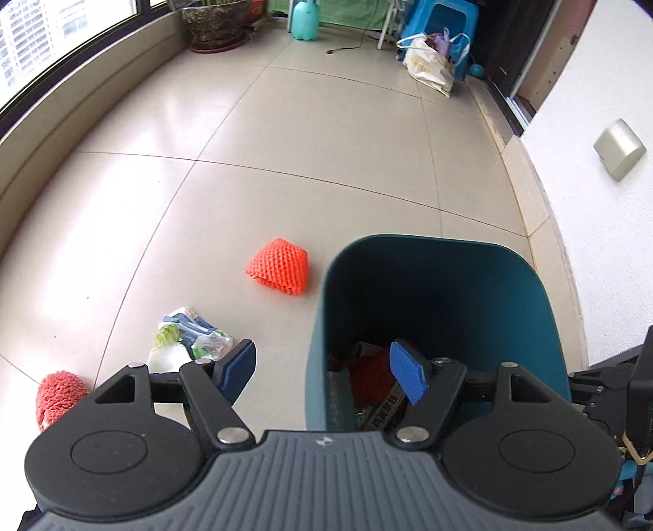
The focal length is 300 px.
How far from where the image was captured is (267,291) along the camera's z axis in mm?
512

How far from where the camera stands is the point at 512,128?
90.2 cm

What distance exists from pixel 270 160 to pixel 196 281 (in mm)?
336

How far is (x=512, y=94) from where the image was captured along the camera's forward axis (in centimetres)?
100.2

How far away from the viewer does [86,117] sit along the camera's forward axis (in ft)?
2.119

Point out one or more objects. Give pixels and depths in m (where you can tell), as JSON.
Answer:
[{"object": "teal watering can", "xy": [306, 20], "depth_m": 1.059}, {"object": "white tote bag", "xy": [429, 65], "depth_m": 0.957}, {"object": "crumpled green-white wrapper", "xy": [188, 341], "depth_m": 0.417}, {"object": "teal trash bin", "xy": [509, 294], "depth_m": 0.277}, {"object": "plant pot", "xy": [216, 24], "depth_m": 0.887}, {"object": "orange foam net", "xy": [280, 266]}]

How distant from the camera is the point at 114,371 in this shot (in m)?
0.398

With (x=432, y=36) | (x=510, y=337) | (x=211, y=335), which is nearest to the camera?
(x=510, y=337)

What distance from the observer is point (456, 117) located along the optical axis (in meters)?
0.934

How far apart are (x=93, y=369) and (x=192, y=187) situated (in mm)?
425

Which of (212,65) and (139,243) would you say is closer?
(139,243)

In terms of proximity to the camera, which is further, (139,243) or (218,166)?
(218,166)

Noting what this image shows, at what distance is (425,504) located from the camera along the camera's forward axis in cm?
3.9

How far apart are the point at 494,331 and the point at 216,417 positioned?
32.5cm

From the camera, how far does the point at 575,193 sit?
0.508 metres

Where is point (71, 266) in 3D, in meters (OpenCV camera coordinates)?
(-0.529, -0.006, 0.468)

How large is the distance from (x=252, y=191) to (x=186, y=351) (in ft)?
1.163

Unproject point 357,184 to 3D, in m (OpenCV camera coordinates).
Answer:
(0.072, -0.191, 0.669)
